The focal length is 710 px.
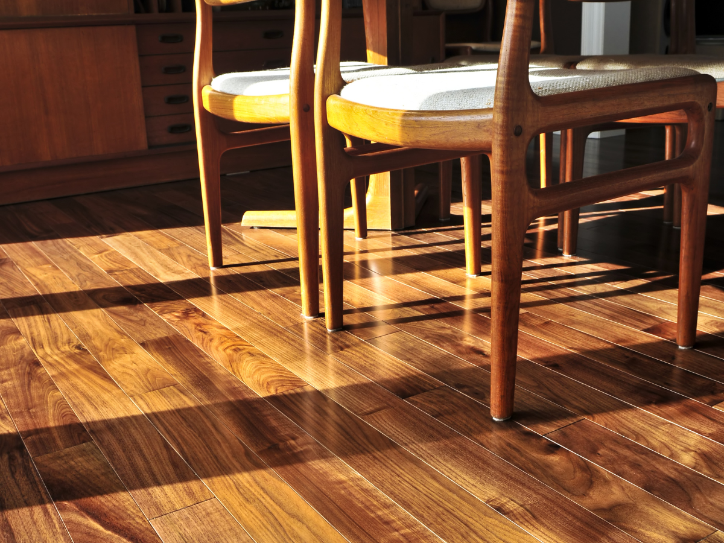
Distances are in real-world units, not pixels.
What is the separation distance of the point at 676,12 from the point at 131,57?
6.03ft

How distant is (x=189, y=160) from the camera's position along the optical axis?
2.82m

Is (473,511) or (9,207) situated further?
(9,207)

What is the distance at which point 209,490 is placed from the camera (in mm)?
843

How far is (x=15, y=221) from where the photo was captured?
87.7 inches

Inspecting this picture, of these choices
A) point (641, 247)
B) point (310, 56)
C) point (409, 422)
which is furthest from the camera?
point (641, 247)

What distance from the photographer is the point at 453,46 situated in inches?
96.7

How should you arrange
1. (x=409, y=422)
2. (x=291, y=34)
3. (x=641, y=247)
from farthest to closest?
(x=291, y=34)
(x=641, y=247)
(x=409, y=422)

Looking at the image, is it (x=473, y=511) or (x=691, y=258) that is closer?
(x=473, y=511)

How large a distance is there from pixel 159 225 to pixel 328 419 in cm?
129

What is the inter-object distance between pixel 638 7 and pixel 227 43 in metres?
2.27

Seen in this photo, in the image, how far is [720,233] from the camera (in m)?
1.79

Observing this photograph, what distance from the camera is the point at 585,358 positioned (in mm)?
1140

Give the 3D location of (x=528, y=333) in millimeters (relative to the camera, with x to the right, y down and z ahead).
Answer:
(293, 110, 1244)

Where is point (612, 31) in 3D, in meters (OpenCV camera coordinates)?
(1.21, -1.16, 3.40)

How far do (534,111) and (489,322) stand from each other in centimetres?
53

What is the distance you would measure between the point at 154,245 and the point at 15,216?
70 centimetres

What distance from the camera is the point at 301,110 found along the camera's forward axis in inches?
48.1

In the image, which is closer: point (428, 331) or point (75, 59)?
point (428, 331)

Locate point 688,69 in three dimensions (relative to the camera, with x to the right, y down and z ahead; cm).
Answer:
(49, -30, 106)

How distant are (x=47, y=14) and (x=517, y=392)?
234cm

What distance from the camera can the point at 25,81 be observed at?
2.42 m

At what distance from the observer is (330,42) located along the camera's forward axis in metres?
1.15
